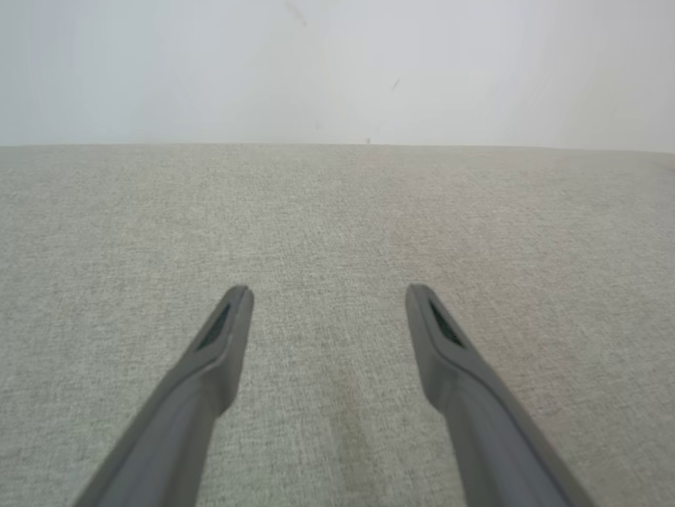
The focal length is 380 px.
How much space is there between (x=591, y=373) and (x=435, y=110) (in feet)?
1.793

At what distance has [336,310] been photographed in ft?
0.565

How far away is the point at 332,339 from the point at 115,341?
0.283ft

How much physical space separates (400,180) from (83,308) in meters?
0.215

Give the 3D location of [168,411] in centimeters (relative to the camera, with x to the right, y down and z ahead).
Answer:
(-3.0, 2.8, 6.7)

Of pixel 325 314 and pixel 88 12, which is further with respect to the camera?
pixel 88 12

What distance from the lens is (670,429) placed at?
153 millimetres

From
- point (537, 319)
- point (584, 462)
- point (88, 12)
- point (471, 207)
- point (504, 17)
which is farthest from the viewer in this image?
point (504, 17)

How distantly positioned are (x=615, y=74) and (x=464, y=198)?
0.625 metres

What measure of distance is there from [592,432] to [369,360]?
3.41 inches

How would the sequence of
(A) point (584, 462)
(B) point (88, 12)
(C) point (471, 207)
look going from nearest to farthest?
(A) point (584, 462) → (C) point (471, 207) → (B) point (88, 12)

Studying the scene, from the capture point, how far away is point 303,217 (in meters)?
0.228

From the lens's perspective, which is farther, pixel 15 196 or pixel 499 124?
pixel 499 124

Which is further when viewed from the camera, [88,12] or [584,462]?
[88,12]

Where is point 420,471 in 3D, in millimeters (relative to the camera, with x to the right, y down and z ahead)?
(27, 71, 127)

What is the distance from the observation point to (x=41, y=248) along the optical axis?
0.184 meters

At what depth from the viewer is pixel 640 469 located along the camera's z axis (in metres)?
0.140

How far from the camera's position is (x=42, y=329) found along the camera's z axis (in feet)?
0.484

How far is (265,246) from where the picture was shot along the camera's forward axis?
0.661 ft

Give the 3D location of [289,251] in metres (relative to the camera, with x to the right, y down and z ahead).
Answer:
(-0.025, -0.001, 0.200)

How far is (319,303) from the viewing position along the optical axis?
0.174 meters

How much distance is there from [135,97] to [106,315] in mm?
460

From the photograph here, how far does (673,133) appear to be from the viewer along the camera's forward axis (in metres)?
0.782
